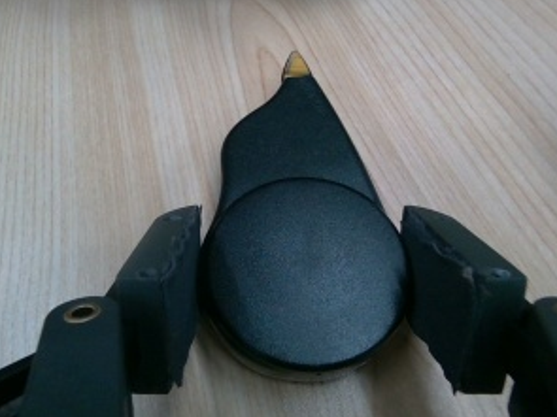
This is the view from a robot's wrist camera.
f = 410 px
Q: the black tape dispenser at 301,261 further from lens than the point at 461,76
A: No.
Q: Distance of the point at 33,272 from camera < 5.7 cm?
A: No.
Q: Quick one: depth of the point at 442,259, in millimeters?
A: 75 mm.
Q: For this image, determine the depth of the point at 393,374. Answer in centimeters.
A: About 9.7 cm from the camera.
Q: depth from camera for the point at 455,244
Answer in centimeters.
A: It's roughly 7.6 cm from the lens.
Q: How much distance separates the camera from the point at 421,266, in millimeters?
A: Looks like 82 mm.
